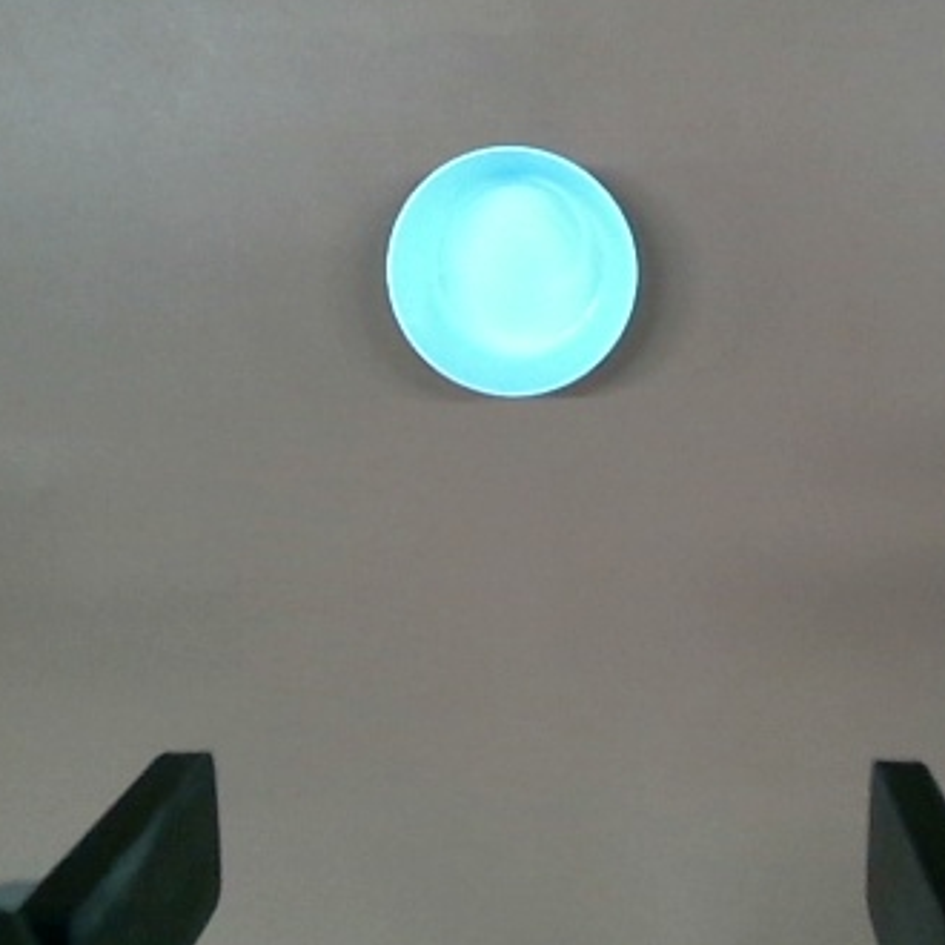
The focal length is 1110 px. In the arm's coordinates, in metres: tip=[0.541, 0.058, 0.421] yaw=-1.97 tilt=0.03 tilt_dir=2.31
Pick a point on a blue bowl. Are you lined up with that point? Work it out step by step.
Blue bowl: pixel (511, 253)
Going straight down, the gripper lands at: (611, 376)
Error right in the image ≈ -0.050 m
Error up in the image ≈ 0.065 m
Image right, in the arm's axes = (cos(yaw), sin(yaw)) = (cos(-1.97), sin(-1.97)) = (-0.389, -0.921)
Image up, in the arm's axes = (-sin(yaw), cos(yaw)) = (0.921, -0.389)
Move = error right × image right + error up × image up = -0.050 × (-0.389, -0.921) + 0.065 × (0.921, -0.389) = (0.079, 0.021) m
Goal = tip + move = (0.541, 0.058) + (0.079, 0.021) = (0.620, 0.079) m
Distance to move = √(0.079² + 0.021²) = 0.082 m
Lined up (within 0.02 m)? 0.082 ≥ 0.02, so no
